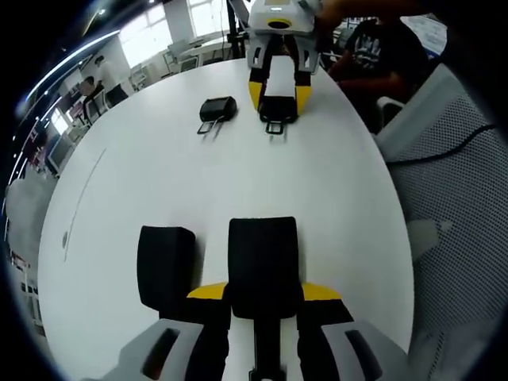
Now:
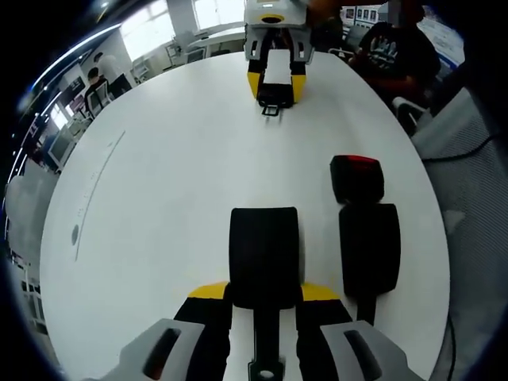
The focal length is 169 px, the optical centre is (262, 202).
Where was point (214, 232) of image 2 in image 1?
hidden
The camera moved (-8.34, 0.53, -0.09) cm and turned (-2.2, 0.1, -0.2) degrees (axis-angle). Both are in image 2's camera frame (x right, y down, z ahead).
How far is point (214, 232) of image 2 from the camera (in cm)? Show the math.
In image 1: hidden, so can't triangulate
Depth ≈ 15.0 cm
